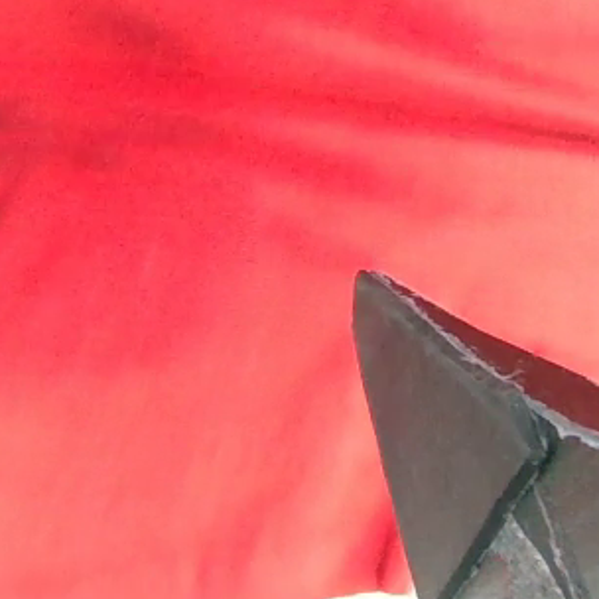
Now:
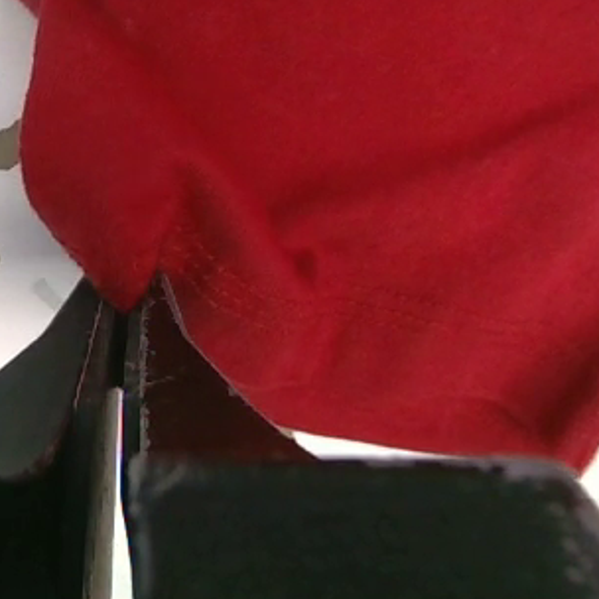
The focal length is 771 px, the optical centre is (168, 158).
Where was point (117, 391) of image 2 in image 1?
on the gripper
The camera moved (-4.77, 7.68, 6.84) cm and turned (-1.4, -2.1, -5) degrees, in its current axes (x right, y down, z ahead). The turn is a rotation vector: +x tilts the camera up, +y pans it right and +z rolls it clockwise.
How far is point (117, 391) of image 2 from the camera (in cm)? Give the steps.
Same point in image 1: it moves with the camera, so can't triangulate
Depth ≈ 9.2 cm
